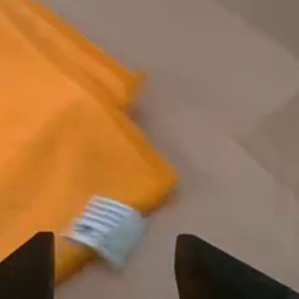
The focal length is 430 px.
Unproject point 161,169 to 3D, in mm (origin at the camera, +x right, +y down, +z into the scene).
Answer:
(4, 8, 174)

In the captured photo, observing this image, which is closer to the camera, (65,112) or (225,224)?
(225,224)

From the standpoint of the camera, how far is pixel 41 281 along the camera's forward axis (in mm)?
72

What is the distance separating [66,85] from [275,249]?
0.12 m

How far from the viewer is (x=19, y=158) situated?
0.593ft

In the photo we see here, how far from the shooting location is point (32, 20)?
223mm

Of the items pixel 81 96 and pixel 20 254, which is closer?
pixel 20 254

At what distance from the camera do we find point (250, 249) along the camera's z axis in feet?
0.52

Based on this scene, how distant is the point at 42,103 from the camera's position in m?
0.20

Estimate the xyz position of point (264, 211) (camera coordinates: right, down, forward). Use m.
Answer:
(0.042, 0.023, 0.165)

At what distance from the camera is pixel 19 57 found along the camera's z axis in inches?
8.31

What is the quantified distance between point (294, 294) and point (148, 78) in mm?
140

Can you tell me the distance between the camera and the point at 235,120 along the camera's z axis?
0.610ft

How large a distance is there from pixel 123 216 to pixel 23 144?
5.8 centimetres

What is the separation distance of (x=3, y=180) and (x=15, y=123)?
0.03m

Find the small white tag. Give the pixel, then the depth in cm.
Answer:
(108,229), 16.2 cm

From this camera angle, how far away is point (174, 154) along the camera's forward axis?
17.9cm

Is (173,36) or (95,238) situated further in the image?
(173,36)
